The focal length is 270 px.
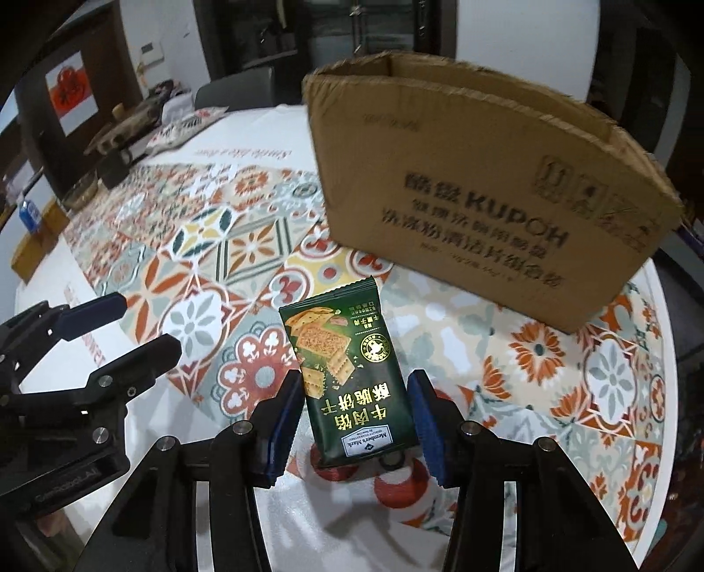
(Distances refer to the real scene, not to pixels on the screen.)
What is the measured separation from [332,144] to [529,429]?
229mm

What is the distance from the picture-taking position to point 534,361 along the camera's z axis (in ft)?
0.559

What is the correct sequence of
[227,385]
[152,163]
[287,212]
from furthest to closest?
[152,163]
[287,212]
[227,385]

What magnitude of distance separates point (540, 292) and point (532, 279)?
1.4 centimetres

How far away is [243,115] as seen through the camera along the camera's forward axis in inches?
21.56

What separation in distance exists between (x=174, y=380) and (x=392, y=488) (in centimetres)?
18.4

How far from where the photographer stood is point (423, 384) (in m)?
0.104

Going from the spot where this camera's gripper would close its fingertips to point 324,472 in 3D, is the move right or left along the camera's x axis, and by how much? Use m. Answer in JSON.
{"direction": "left", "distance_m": 0.021}

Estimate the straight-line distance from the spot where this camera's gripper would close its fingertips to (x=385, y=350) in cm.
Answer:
2.1

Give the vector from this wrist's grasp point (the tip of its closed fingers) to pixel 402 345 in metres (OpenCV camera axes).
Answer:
(0.031, -0.007, 0.058)

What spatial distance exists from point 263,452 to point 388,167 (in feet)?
0.504

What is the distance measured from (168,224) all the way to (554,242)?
417mm

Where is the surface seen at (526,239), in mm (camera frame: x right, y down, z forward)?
(101, -38, 135)

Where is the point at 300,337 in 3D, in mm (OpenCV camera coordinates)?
(-26, 16, 126)

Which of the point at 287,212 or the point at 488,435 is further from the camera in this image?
the point at 287,212

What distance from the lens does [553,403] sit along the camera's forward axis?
0.151m

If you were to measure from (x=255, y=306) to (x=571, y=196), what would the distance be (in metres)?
0.231

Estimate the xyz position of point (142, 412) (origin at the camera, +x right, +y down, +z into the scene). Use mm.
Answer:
(-183, 94, 163)

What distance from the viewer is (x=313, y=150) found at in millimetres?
161

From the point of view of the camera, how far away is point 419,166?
0.135m

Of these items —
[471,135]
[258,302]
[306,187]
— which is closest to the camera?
[471,135]

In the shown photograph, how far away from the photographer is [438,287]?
8.30 inches

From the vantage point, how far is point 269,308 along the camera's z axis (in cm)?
21.1

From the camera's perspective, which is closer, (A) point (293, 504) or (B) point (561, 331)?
(A) point (293, 504)

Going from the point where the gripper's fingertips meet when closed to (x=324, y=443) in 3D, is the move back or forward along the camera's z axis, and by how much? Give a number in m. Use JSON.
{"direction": "back", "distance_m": 0.024}

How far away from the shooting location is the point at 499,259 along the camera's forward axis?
16.0 centimetres

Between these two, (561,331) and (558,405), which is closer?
(558,405)
